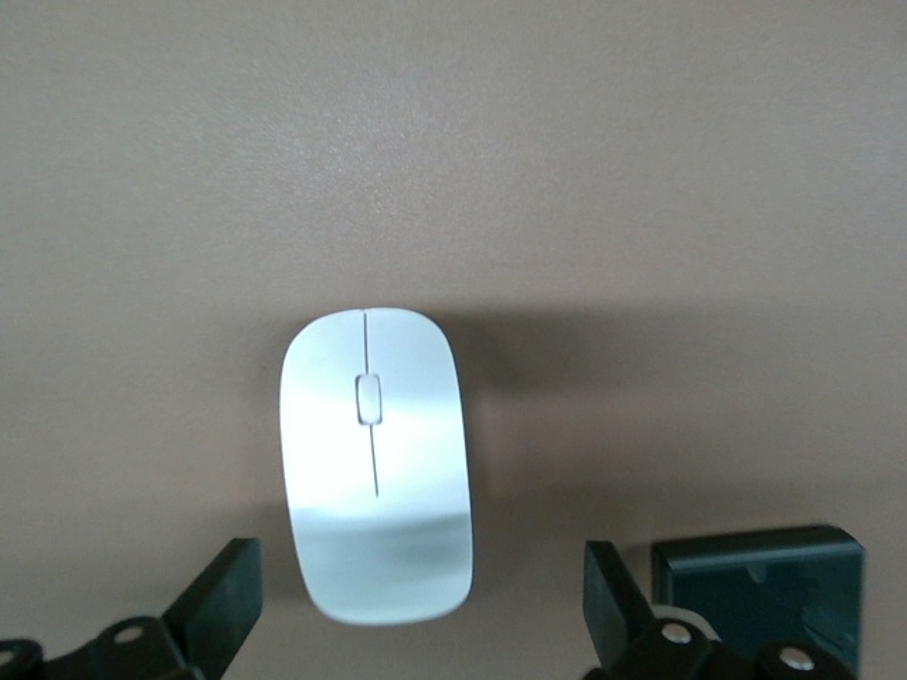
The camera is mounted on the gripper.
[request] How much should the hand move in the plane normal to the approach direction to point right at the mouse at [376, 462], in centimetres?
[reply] left 1.6 cm, up 2.4 cm
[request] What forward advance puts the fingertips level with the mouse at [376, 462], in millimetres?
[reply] 13 mm
